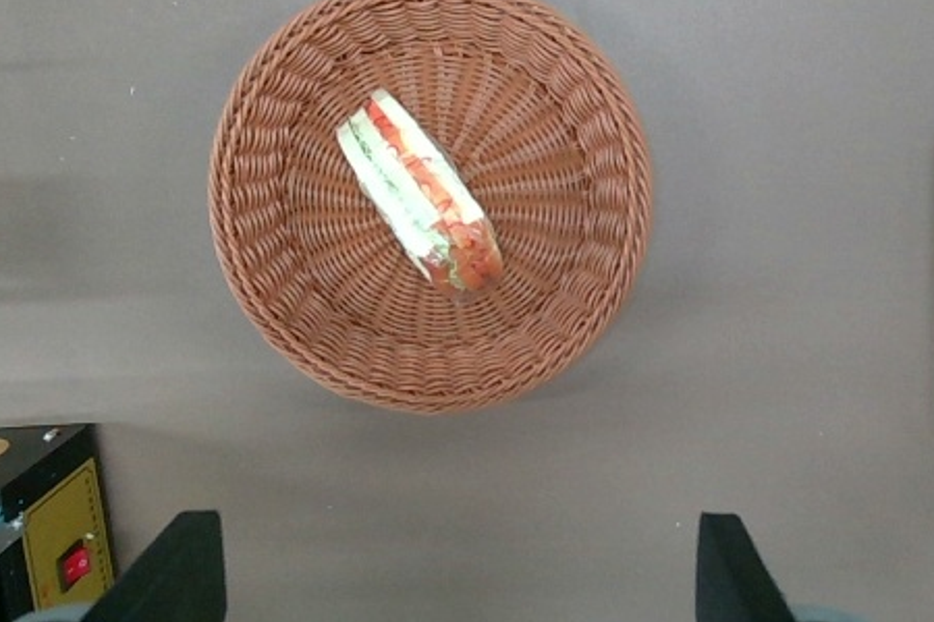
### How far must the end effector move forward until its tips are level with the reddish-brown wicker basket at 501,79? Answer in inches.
16.8in.

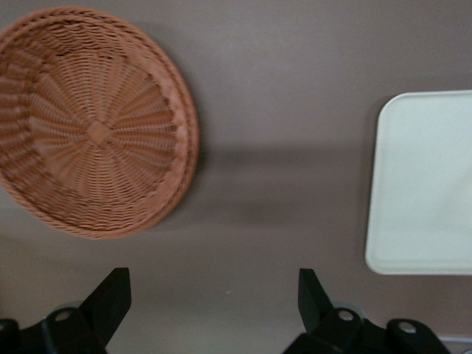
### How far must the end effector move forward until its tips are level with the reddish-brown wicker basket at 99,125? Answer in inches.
10.2in.

